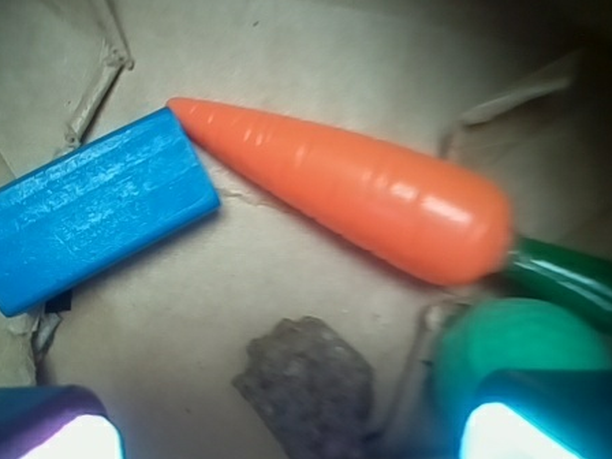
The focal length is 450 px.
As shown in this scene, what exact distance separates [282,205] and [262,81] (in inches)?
1.48

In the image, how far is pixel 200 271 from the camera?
0.132 meters

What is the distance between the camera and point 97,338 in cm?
12.6

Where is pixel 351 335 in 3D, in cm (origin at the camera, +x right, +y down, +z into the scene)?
(1.4, 3.2, 13.5)

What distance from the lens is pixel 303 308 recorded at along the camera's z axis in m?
0.135

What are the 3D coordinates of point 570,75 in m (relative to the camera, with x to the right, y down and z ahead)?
(0.079, -0.046, 0.137)

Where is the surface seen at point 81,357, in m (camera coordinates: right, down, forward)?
(-0.066, 0.037, 0.125)

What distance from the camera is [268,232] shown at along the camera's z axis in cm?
13.6

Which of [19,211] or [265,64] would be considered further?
[265,64]

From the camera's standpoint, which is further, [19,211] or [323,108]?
[323,108]

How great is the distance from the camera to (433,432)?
5.18 inches

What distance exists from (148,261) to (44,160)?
0.044 metres

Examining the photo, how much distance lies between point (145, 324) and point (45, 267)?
34 mm

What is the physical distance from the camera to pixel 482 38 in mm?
137

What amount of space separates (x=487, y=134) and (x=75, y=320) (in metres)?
0.133

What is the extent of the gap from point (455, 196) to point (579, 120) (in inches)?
2.20

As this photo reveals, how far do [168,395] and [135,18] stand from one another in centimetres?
11.4

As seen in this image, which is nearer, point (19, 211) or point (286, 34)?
point (19, 211)

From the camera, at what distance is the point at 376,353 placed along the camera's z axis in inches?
5.32

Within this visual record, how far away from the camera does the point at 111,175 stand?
113 mm

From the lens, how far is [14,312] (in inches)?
4.15
